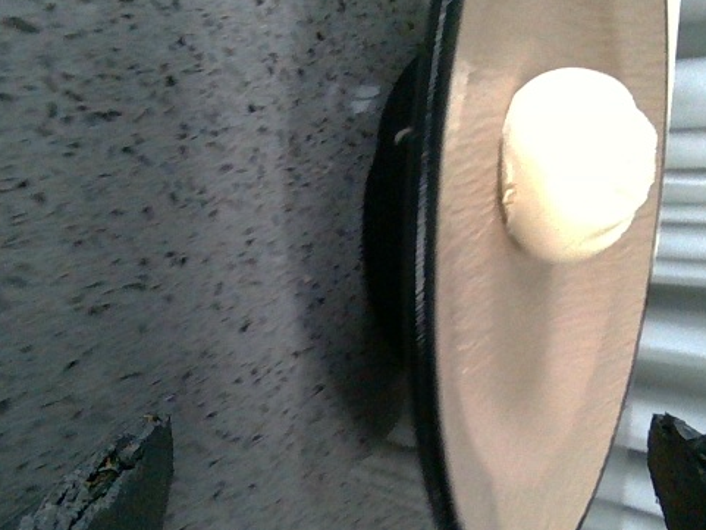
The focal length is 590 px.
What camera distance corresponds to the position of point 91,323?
95 millimetres

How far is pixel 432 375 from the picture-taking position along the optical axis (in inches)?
3.70

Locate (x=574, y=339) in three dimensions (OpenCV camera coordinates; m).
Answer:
(0.092, 0.031, 0.240)

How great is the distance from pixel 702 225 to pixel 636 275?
1.220 ft

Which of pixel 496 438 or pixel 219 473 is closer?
pixel 219 473

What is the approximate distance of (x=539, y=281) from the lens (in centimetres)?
22.2

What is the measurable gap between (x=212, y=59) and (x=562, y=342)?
181 mm

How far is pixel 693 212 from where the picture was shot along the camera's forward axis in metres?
0.57

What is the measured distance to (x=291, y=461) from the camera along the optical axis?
0.14 metres

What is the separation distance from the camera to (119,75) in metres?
0.10

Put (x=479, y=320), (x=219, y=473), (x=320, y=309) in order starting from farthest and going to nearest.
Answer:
(x=479, y=320), (x=320, y=309), (x=219, y=473)

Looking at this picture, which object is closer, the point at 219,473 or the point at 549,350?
the point at 219,473

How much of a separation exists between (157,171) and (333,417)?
0.266 feet

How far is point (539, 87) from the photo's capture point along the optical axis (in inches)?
6.67

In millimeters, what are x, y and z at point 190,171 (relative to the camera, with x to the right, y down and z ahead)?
(-30, -18, 110)

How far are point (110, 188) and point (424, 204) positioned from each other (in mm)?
52

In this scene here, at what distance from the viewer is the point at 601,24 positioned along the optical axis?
0.690 feet

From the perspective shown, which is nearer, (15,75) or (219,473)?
(15,75)

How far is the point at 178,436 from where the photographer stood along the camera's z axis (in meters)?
0.11

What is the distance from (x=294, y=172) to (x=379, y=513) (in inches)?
4.30

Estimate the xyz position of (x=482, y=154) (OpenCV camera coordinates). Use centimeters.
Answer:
(3.6, -3.1, 16.5)

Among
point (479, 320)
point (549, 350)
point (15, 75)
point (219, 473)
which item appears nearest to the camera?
point (15, 75)

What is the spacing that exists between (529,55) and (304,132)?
0.294ft
